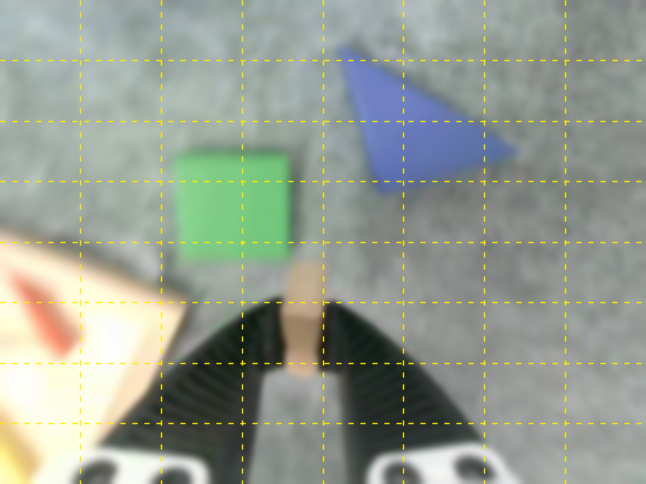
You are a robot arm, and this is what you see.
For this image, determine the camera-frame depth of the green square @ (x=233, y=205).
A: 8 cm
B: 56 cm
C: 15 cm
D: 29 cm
C
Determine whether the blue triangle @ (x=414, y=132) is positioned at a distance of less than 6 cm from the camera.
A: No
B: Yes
A
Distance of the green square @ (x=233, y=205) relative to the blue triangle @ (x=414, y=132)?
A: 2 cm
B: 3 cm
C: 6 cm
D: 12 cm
C
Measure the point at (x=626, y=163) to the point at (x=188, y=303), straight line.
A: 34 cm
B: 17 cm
B
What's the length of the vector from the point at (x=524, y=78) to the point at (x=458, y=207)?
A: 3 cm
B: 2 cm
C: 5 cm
C
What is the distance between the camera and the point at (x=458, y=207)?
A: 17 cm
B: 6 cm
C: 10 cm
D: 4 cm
A
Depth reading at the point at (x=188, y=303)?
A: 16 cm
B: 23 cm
A
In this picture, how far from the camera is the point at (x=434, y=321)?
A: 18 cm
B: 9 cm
A
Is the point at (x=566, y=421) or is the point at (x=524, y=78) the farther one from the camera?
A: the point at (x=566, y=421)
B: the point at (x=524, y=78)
A
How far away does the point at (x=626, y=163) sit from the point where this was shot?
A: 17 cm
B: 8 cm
A
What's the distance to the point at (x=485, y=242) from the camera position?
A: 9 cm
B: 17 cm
B
